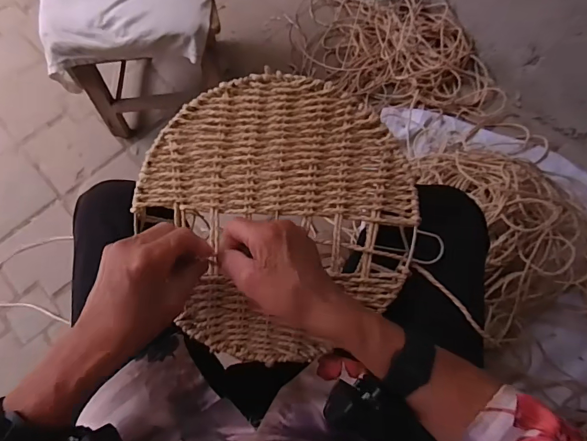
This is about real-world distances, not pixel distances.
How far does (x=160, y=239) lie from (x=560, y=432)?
317mm

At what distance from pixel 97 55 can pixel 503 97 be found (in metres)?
1.03

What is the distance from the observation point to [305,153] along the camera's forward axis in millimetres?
419

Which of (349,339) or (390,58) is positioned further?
(390,58)

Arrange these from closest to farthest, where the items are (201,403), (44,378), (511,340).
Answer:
(44,378) < (201,403) < (511,340)

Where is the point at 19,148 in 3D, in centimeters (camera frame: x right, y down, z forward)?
(-75.7, -19.8, 107.9)

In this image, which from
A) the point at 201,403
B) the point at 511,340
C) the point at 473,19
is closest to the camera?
the point at 201,403

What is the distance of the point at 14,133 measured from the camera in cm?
109.1

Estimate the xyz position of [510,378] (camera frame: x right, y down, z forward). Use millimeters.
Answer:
(473, 348, 923)

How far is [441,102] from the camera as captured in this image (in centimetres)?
115.8

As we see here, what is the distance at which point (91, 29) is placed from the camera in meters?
0.77

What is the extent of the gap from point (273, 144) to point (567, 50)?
0.91 meters

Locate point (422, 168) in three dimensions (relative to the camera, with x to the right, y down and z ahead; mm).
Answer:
(313, -125, 1034)

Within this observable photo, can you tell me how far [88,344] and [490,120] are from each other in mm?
1168

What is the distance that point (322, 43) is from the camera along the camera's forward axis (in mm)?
1221

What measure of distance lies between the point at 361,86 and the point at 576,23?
18.80 inches

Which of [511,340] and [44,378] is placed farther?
[511,340]

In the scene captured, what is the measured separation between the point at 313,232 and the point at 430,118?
458 millimetres

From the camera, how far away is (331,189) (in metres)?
0.42

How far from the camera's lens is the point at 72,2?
0.80 m

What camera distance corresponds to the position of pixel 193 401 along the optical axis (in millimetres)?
395

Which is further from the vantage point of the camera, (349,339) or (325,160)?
(325,160)

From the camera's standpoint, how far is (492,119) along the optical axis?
3.826 ft
